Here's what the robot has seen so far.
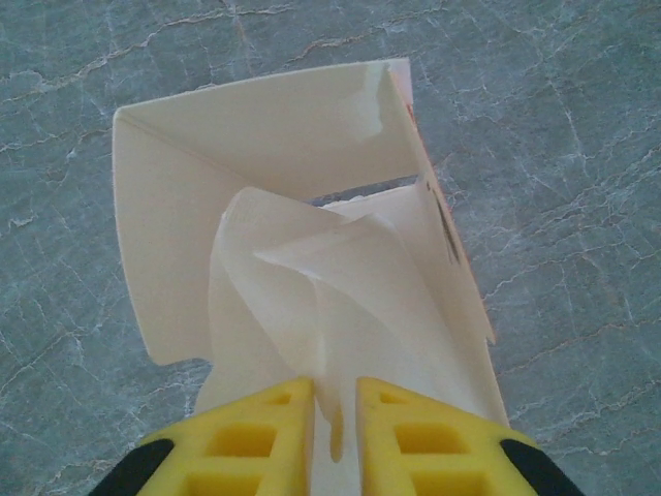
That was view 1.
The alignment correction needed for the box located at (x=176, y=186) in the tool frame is 32 millimetres to the left and 47 millimetres up.
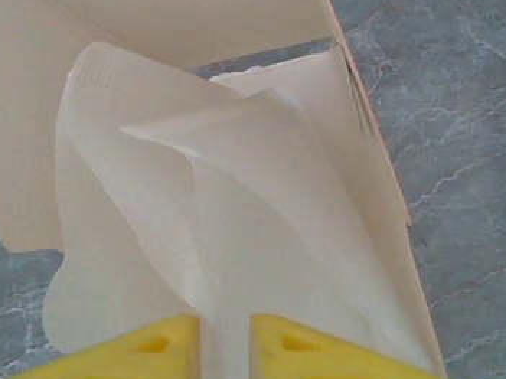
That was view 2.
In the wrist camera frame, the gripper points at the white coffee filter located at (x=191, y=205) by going up.
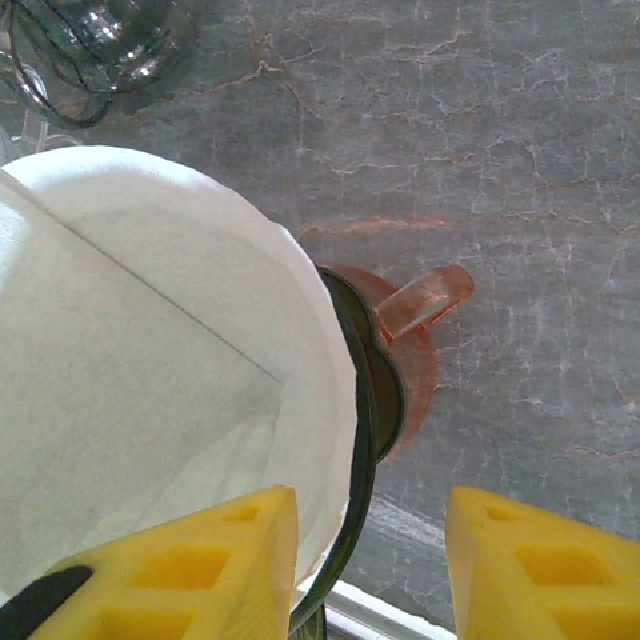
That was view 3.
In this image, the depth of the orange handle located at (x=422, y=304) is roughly 194 millimetres.
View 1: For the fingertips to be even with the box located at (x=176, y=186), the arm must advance 10 millimetres.
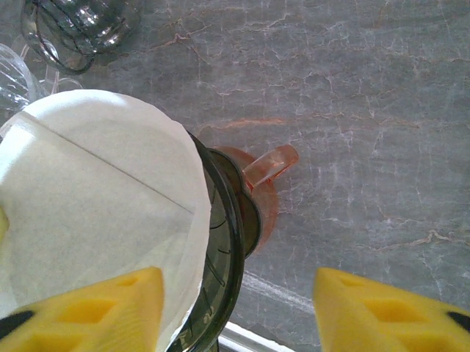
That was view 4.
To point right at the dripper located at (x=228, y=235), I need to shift 4 millimetres to the left and 7 millimetres up.
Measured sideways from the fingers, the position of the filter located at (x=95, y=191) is 54 millimetres to the left.
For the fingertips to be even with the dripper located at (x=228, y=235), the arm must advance 15 millimetres.
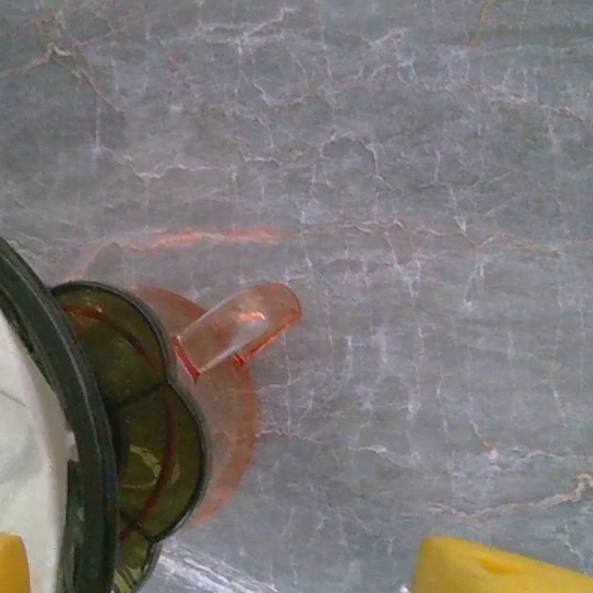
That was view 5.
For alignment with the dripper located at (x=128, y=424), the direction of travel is left.
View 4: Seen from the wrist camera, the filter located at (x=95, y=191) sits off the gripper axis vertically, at 20 millimetres up.
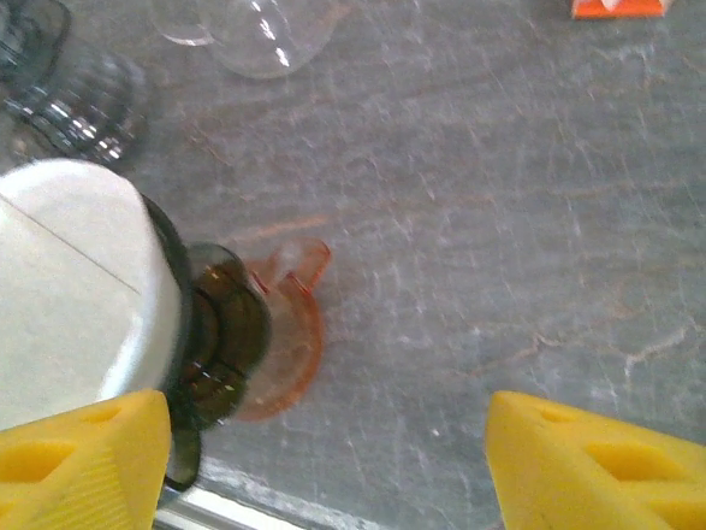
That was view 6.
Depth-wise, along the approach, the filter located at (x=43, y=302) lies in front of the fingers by 70 millimetres.
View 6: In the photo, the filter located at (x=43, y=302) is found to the left of the gripper.
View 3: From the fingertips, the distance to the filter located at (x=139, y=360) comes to 77 millimetres.
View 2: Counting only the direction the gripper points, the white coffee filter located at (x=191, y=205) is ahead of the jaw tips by 18 millimetres.
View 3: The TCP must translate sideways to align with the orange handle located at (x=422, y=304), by 19 millimetres to the right.
